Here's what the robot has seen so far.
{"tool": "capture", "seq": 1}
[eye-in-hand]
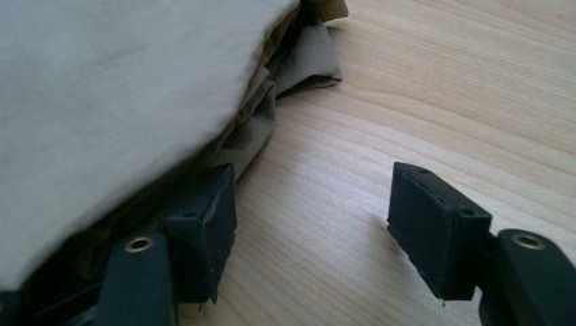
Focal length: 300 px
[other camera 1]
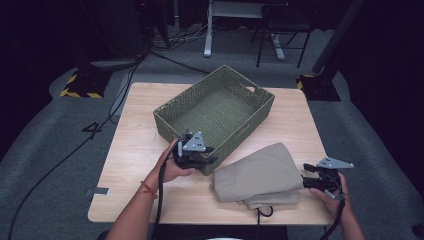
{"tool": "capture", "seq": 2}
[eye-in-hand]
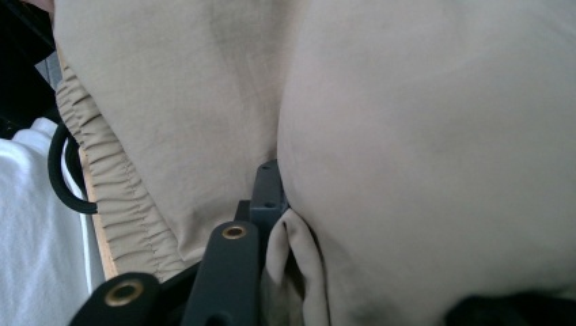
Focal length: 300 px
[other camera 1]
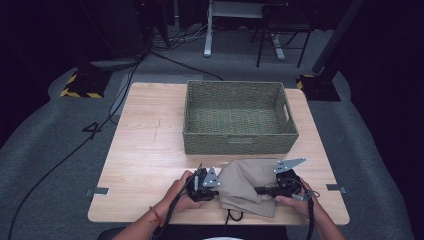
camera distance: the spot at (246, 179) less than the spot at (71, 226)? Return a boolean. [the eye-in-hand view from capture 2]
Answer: True
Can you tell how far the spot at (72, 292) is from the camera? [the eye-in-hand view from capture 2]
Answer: I'd estimate 191 millimetres.
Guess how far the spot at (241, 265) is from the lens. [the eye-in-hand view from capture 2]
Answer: That's 64 millimetres.
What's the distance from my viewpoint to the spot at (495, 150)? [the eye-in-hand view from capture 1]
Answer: 129 millimetres, roughly.
